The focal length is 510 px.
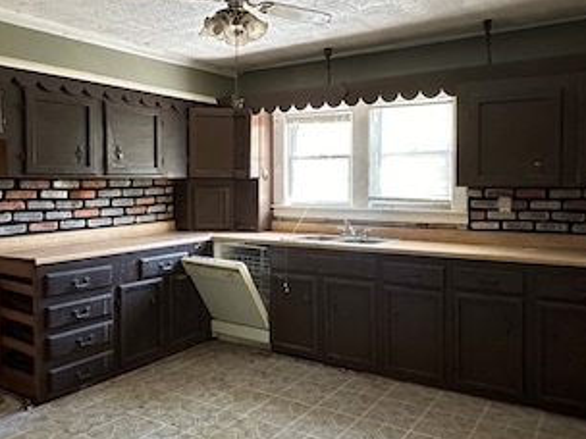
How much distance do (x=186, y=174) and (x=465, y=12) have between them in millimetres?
2611

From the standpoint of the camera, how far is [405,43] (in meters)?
3.82

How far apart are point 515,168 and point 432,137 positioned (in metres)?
0.91

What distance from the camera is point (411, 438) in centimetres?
270

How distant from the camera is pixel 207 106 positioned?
4.63 metres

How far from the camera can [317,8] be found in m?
3.16

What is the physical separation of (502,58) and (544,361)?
201 centimetres

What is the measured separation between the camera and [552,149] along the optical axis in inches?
120

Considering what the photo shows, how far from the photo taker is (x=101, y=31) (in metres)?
3.76

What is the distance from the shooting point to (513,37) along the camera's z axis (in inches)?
132

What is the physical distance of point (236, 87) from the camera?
16.2 feet

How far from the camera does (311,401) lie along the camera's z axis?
320 centimetres

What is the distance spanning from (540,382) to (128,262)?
277cm

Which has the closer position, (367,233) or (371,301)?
(371,301)

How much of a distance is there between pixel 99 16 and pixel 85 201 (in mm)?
1405

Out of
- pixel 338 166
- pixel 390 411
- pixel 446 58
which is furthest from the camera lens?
pixel 338 166

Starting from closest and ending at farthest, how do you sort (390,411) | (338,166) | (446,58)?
(390,411) → (446,58) → (338,166)

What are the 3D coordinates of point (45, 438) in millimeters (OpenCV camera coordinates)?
(-1266, 1130, 2869)

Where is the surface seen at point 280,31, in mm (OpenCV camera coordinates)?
(-67, -1357, 3655)

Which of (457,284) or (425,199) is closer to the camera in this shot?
(457,284)

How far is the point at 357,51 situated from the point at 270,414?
2758 millimetres

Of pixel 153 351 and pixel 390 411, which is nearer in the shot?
pixel 390 411

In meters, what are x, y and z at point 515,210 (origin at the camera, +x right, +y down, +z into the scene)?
(1.58, -0.07, 3.48)
